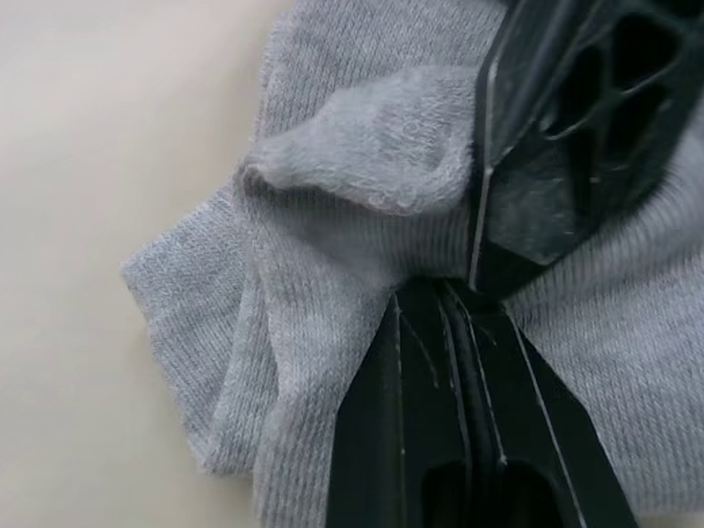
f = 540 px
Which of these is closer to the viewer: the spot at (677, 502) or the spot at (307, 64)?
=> The spot at (677, 502)
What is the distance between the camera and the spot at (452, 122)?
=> 8.0 cm
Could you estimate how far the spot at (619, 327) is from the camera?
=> 8.3 cm
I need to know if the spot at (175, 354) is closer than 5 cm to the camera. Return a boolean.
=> False
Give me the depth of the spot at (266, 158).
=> 8.0 cm
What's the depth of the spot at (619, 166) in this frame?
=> 7.1 cm
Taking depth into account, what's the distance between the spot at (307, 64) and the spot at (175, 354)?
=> 5.6 cm
